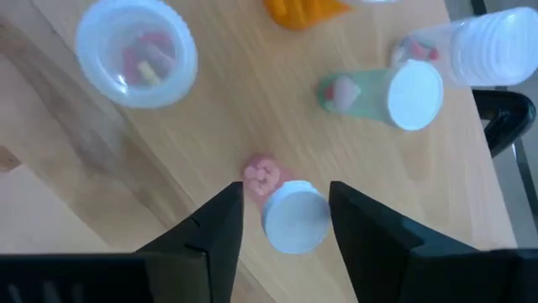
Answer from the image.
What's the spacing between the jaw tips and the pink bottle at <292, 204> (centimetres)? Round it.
Around 1 centimetre, I'd say.

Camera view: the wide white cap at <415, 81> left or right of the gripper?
Right, I think.

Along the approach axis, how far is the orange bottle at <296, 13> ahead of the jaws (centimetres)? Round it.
I'd say 5 centimetres.

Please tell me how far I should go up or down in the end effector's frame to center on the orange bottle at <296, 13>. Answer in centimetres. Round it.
You'd move 7 centimetres up.

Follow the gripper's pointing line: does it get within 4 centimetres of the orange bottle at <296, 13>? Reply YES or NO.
NO

